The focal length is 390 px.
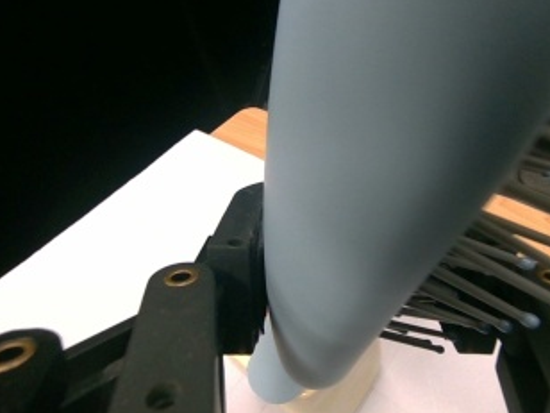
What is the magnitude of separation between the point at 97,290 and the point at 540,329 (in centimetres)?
43.0

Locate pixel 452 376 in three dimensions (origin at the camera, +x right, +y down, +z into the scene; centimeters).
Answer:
(13.3, 12.8, 27.9)

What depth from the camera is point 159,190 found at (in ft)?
1.657

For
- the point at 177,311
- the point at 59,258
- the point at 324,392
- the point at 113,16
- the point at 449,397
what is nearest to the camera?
the point at 177,311

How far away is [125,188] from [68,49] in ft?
1.643

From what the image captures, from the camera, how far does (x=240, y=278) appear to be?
0.079 meters

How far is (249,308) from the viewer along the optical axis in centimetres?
7.9

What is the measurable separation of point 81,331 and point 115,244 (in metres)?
0.104

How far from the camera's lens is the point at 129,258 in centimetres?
43.9

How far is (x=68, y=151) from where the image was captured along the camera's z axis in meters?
0.928

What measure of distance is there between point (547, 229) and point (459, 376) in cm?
18.6

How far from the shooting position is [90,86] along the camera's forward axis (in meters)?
0.898

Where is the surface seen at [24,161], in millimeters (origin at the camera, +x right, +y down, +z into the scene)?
(-532, -96, 880)

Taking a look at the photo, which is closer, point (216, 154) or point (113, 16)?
point (216, 154)

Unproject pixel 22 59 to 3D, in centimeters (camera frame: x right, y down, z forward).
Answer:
(-49.1, -28.7, 80.5)

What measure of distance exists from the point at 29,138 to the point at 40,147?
0.028 metres

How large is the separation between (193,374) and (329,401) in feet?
0.629

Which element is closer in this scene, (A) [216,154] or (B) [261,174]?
(B) [261,174]

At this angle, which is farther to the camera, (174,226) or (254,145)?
(254,145)

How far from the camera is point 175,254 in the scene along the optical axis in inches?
16.81

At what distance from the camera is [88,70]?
884mm

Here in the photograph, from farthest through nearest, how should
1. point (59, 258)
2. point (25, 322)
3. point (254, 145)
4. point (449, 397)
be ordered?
1. point (254, 145)
2. point (59, 258)
3. point (25, 322)
4. point (449, 397)

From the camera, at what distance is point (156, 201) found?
49.2 cm
